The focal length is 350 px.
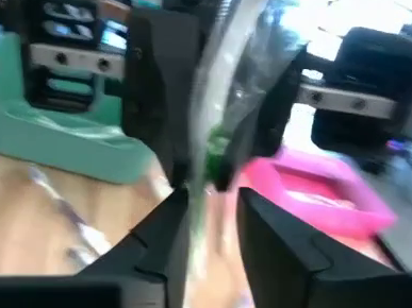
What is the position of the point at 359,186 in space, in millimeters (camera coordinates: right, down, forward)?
(323, 68, 750)

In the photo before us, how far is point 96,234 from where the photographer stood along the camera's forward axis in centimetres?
41.3

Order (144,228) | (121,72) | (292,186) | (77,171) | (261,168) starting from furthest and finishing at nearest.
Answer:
1. (292,186)
2. (261,168)
3. (77,171)
4. (121,72)
5. (144,228)

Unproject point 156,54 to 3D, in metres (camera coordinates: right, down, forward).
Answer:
(-0.019, -0.037, 0.128)

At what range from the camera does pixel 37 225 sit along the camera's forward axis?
394 mm

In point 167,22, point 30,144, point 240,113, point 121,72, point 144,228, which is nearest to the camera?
point 144,228

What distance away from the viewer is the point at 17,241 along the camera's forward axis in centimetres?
36.7

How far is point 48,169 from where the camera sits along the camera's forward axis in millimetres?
478

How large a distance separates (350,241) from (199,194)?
0.636 meters

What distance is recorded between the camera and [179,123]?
103 mm

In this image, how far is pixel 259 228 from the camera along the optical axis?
0.278 feet

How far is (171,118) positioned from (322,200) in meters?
0.676

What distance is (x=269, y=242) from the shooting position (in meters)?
0.079

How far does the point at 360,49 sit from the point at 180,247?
0.133 meters

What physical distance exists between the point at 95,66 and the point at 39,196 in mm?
330

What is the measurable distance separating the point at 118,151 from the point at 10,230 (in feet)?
0.532

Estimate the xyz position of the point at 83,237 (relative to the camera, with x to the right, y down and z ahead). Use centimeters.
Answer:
(-14.6, 9.9, 40.6)

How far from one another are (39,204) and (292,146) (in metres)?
0.519

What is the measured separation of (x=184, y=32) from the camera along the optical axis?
0.135 m

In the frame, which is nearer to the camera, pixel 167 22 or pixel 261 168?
pixel 167 22

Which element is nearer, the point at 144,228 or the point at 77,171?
the point at 144,228

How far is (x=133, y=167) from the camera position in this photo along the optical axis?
0.501 m

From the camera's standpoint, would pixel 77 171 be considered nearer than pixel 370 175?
Yes
